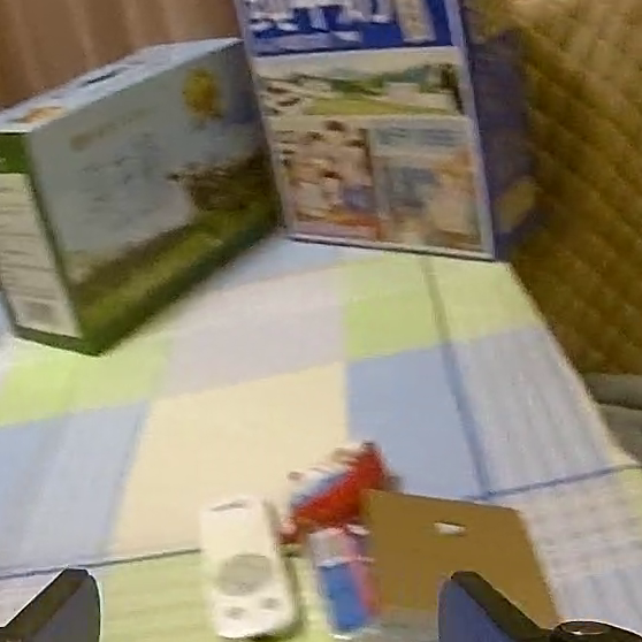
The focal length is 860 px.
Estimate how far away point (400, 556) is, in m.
0.395
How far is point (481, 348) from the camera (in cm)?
60.1
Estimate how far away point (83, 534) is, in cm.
51.9
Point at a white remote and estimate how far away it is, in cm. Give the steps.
Position in the image: (249, 585)
Edge pixels: (204, 578), (284, 561)
Apparent span = √((284 − 204)² + (578 − 561)²) = 82 px
Physical span ≈ 4.3 cm
Depth = focal length × physical span / apparent span = 860 × 4.3 / 82 = 45.1 cm
